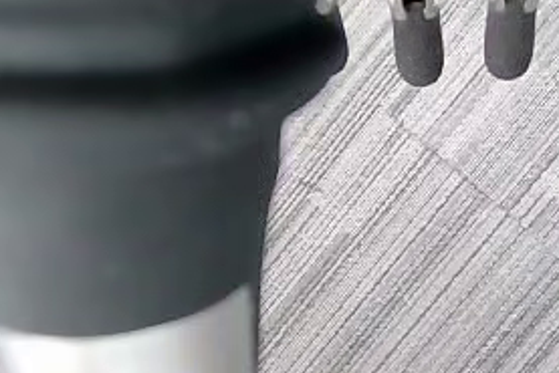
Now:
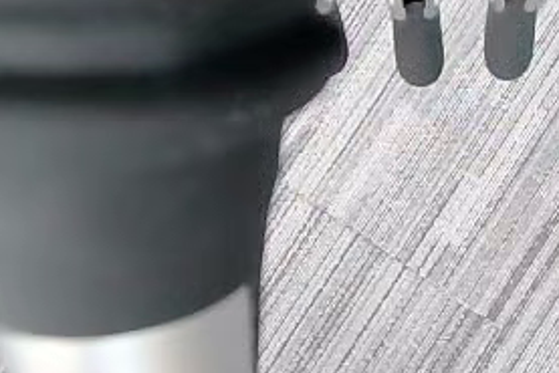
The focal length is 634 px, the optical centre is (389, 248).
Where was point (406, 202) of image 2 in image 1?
[517, 154]
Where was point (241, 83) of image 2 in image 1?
on the gripper
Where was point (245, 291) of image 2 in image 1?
on the gripper
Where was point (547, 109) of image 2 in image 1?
out of view
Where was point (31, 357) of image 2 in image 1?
on the gripper
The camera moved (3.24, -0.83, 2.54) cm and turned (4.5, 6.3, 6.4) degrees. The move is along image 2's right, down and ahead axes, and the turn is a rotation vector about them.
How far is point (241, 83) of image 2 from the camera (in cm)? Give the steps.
Match in image 1: it moves with the camera, so can't triangulate
Estimated depth ≈ 8.4 cm
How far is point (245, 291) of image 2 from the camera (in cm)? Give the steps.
Match in image 1: it moves with the camera, so can't triangulate
Estimated depth ≈ 11.0 cm
